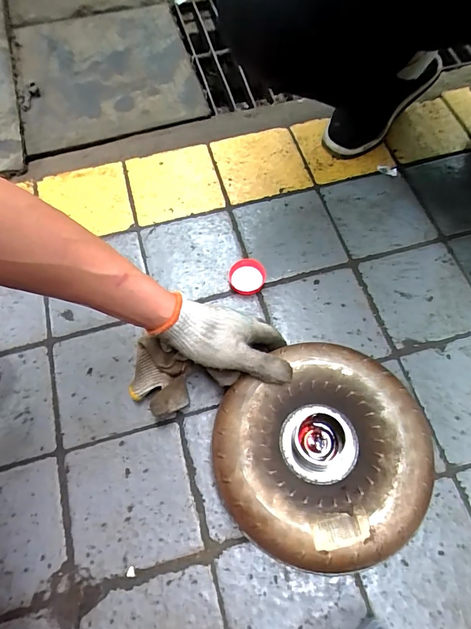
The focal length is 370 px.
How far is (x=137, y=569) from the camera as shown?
1.389ft

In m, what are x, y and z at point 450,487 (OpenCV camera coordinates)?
(0.260, 0.209, 0.452)

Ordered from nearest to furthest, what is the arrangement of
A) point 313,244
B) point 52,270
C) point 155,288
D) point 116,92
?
point 52,270 → point 155,288 → point 313,244 → point 116,92

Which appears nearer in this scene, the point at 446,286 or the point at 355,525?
the point at 355,525

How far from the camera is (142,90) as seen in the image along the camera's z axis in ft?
2.49

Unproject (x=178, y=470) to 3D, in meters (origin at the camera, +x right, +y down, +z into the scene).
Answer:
(-0.071, 0.194, 0.463)

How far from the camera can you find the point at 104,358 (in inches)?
20.50

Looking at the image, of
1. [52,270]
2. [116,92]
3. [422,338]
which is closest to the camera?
[52,270]

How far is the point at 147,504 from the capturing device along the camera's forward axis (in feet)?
1.47

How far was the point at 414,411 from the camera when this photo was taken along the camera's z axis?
39.0cm

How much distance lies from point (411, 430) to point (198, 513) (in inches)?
10.32

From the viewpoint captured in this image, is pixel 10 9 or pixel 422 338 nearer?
pixel 422 338

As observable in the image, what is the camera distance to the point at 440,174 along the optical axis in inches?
25.17

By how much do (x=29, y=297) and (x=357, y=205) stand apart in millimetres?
533

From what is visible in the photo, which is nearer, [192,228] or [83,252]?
[83,252]

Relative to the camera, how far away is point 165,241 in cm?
59.1

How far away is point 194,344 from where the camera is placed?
1.331ft

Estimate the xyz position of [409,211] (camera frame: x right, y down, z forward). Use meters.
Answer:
(0.281, -0.166, 0.604)

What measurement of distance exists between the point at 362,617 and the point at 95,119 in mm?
886

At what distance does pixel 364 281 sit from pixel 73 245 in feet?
1.34

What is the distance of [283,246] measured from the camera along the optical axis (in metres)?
0.58

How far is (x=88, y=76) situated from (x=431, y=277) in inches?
30.94

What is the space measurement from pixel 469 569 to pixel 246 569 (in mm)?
250
